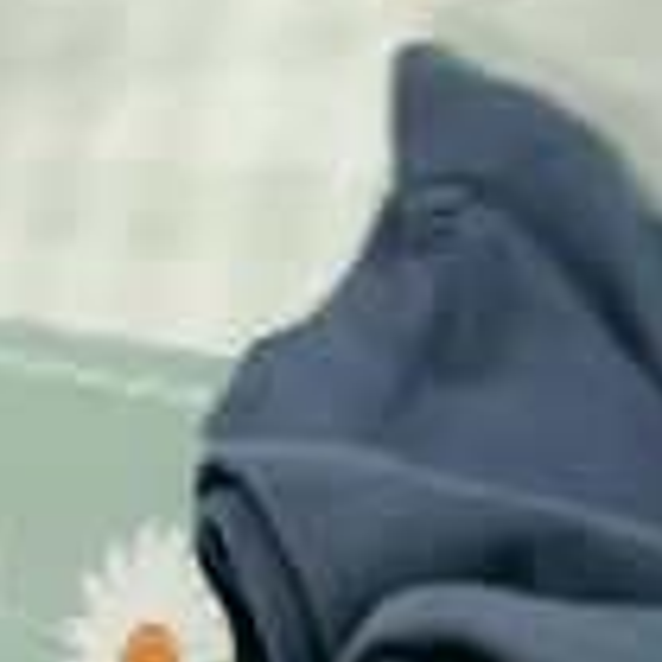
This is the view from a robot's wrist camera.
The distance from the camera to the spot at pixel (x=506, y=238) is 47.5 cm.
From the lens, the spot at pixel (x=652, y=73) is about 47.2 cm away.
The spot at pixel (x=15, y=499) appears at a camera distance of 65.4 cm.
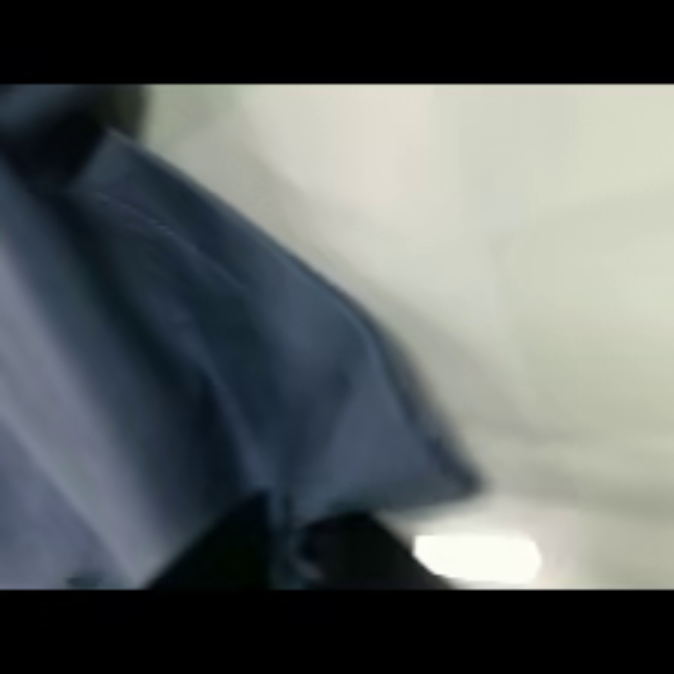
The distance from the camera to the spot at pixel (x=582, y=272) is 11.3 cm.
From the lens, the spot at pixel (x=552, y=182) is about 10.9 cm away.
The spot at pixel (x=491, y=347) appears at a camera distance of 12.9 cm.
